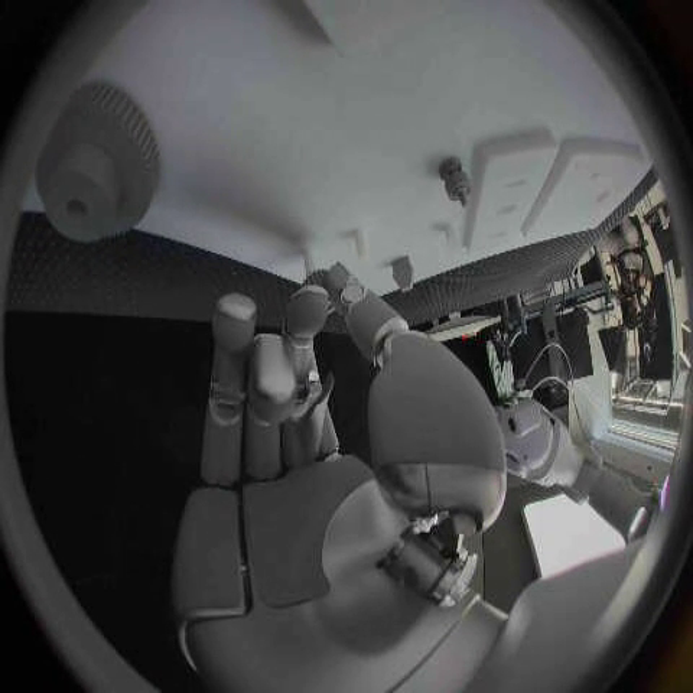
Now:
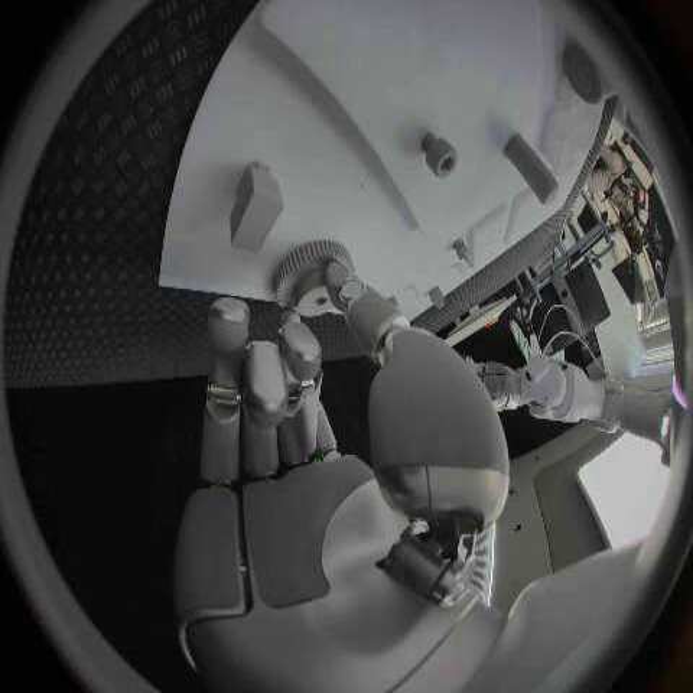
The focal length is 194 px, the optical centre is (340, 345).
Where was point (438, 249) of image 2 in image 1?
[405, 159]
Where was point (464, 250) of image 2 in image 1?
[460, 180]
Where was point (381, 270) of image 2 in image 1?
[262, 166]
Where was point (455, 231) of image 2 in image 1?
[446, 127]
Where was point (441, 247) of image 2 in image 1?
[411, 157]
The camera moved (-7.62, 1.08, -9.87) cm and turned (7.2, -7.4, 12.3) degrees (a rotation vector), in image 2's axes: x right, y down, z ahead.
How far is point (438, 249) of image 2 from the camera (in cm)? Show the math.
In image 1: (405, 159)
Lens distortion: too large to triangulate
Depth by eye ~ 18.0 cm
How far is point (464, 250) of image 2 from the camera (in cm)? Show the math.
In image 1: (460, 180)
Lens distortion: too large to triangulate
Depth by eye ~ 17.4 cm
